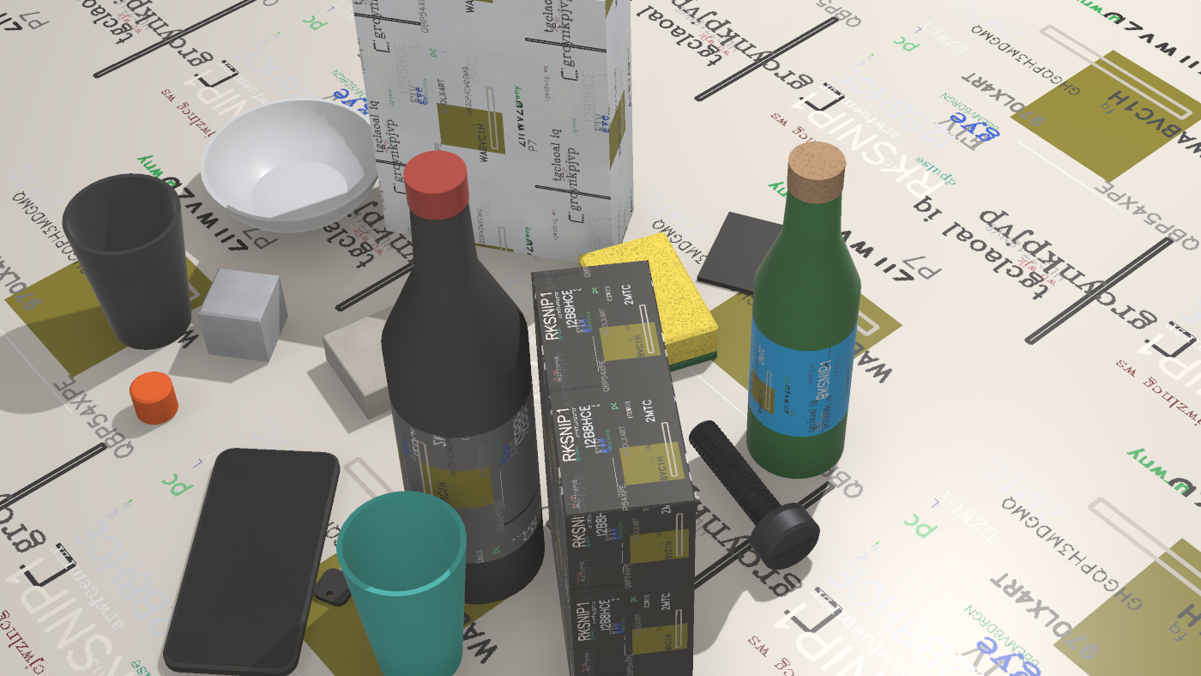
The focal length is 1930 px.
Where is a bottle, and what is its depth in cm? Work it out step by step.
Pixel: (804, 325)
Endpoints: (752, 307), (858, 312)
Span in pixels = sqrt((858 - 752)^2 + (312 - 307)^2) = 106 px
Real span: about 5.9 cm
Depth = focal length * real span / span in pixels = 1930 * 5.9 / 106 = 107.4 cm
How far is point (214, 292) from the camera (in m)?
1.225
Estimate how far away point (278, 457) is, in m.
1.175
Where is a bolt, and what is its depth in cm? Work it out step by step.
Pixel: (771, 519)
Endpoints: (696, 425), (802, 558)
Span in pixels = sqrt((802 - 696)^2 + (558 - 425)^2) = 170 px
Real span: about 10.5 cm
Depth = focal length * real span / span in pixels = 1930 * 10.5 / 170 = 119.2 cm
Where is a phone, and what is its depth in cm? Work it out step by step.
Pixel: (253, 564)
Endpoints: (191, 549), (317, 576)
Span in pixels = sqrt((317 - 191)^2 + (576 - 549)^2) = 129 px
Real span: about 7.8 cm
Depth = focal length * real span / span in pixels = 1930 * 7.8 / 129 = 116.7 cm
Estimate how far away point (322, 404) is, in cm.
121.4
